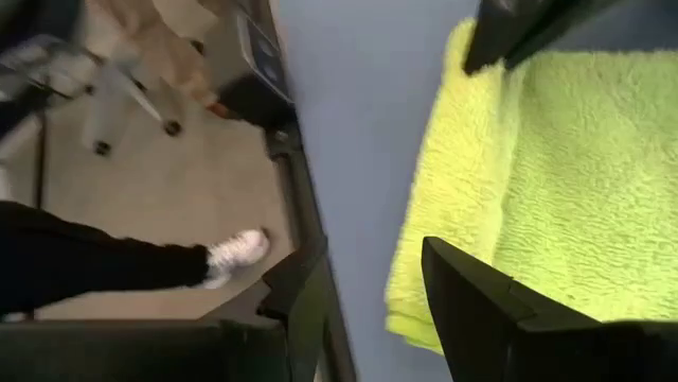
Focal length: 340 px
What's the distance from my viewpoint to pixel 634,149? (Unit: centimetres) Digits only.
15.5
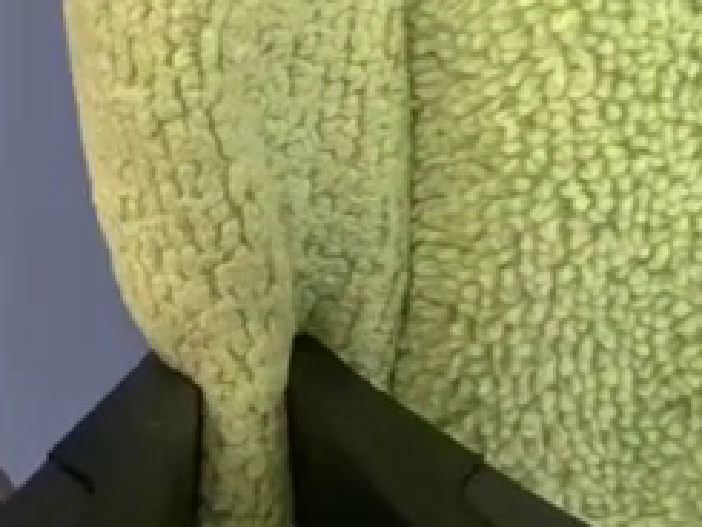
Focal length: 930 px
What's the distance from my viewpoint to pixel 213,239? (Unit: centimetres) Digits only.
8.8
